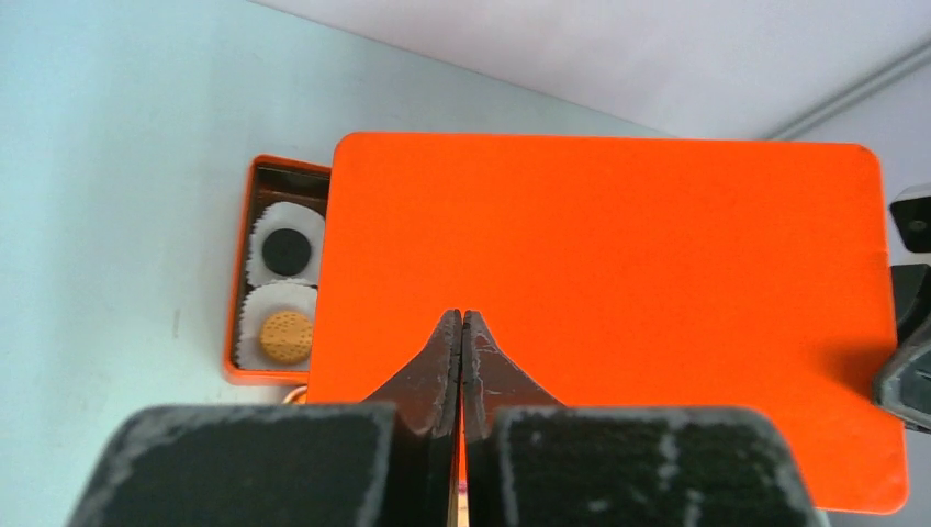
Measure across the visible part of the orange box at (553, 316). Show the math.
Actual size ~ 30.7 cm
Edge pixels: (317, 307), (894, 330)
Size in the image = sqrt((894 - 317)**2 + (330 - 307)**2) = 577 px
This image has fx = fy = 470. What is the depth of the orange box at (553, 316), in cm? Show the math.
Depth = focal length * actual size / size in the image = 470 * 30.7 / 577 = 25.0 cm
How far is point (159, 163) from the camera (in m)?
0.436
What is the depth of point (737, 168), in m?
0.262
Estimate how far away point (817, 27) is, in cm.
64.3
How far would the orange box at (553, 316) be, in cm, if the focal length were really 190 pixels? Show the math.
Depth = focal length * actual size / size in the image = 190 * 30.7 / 577 = 10.1 cm
